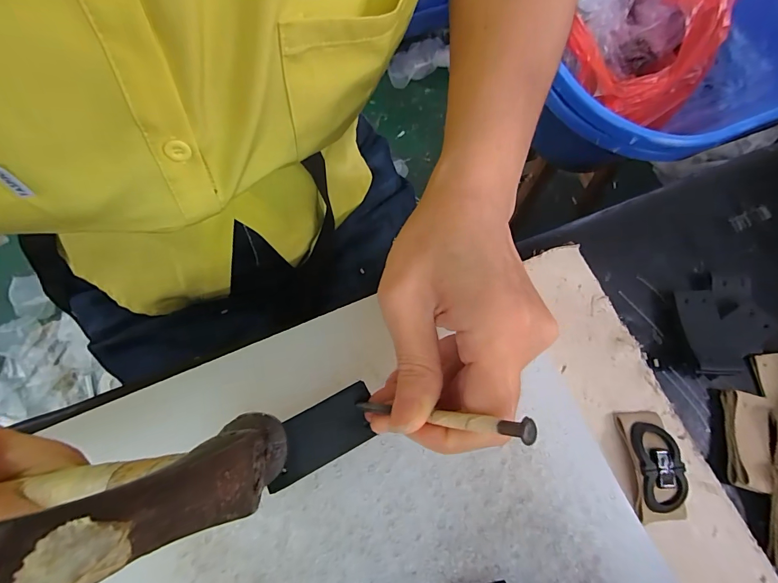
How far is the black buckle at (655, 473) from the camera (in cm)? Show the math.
Edge pixels: (649, 423), (669, 513)
Physical size ≈ 5.3 cm
Size in the image = √((669 - 649)² + (513 - 423)²) = 92 px
Focal length ≈ 380 px
Depth = focal length · physical size / size in the image = 380 · 5.3 / 92 = 21.9 cm
